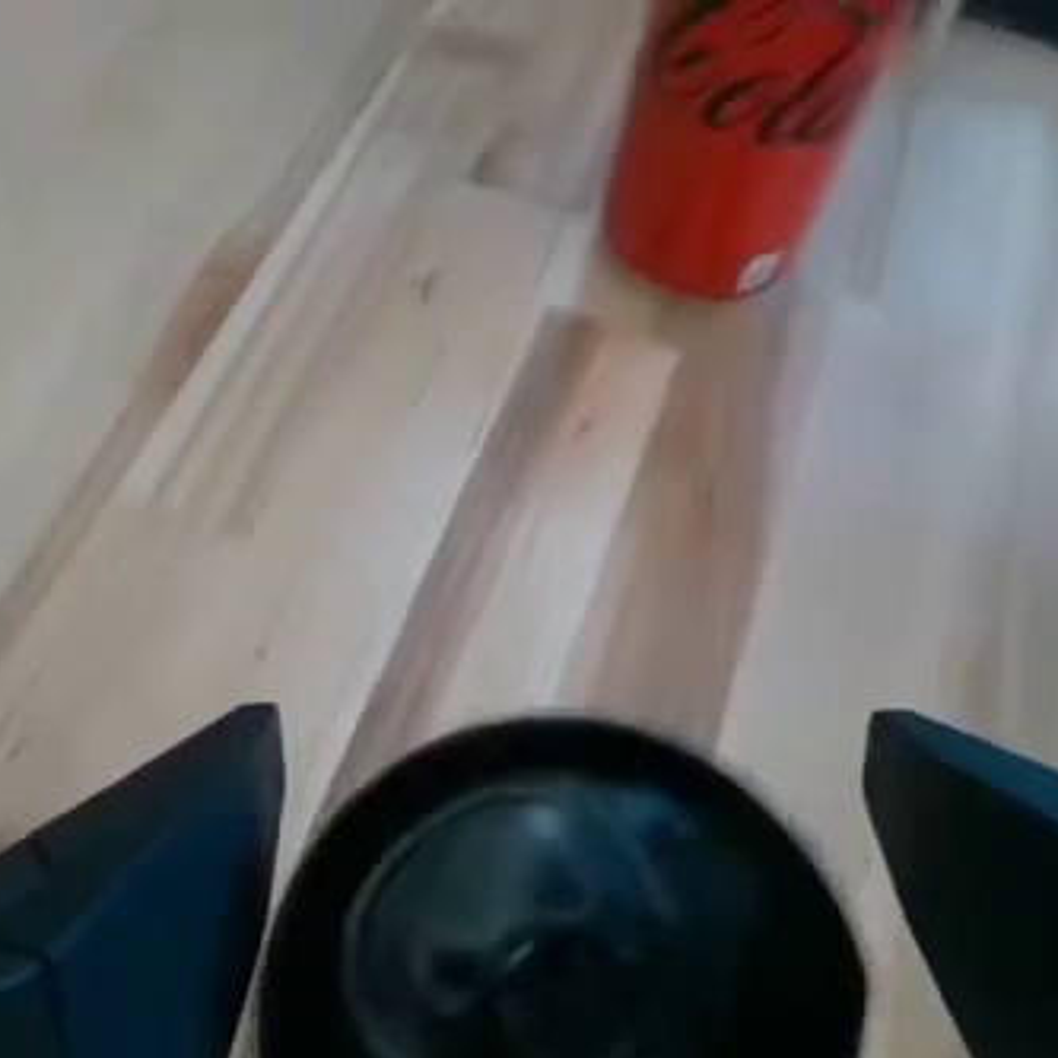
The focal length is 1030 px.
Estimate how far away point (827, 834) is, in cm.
26.1
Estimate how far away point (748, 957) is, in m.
0.09
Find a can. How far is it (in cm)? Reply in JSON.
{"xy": [760, 68], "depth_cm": 25.5}
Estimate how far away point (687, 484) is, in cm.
30.4
